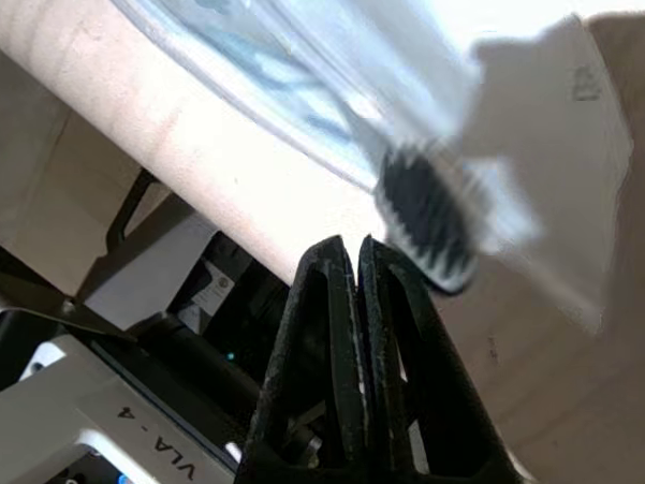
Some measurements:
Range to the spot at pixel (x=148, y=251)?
approximately 912 mm
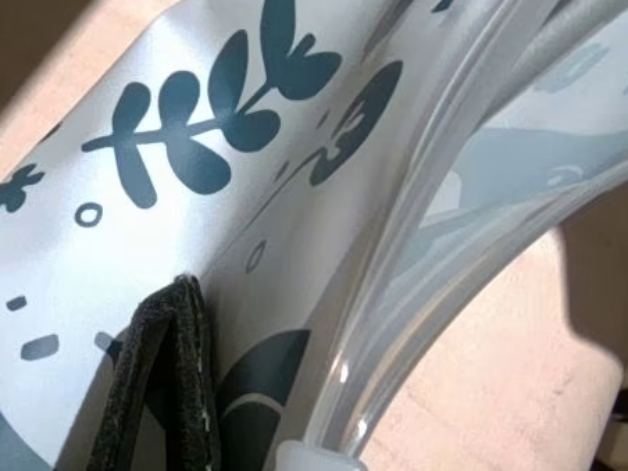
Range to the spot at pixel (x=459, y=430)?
approximately 265 mm
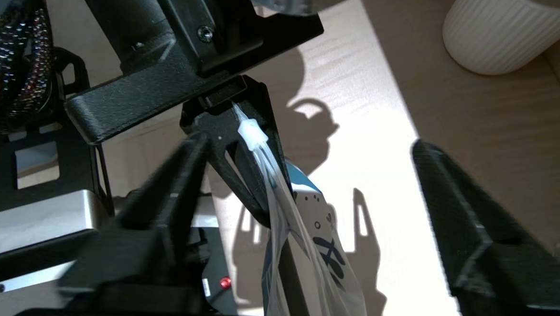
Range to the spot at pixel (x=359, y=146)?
approximately 296 mm
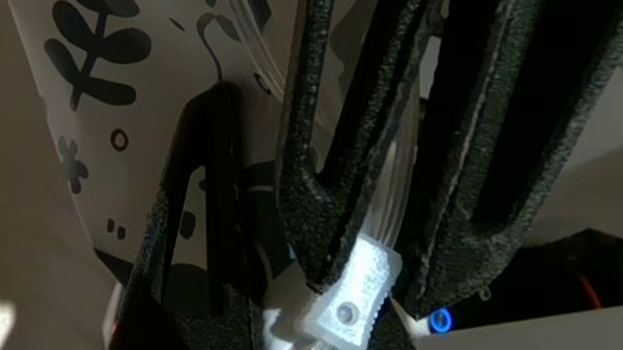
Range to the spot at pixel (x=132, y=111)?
approximately 132 mm
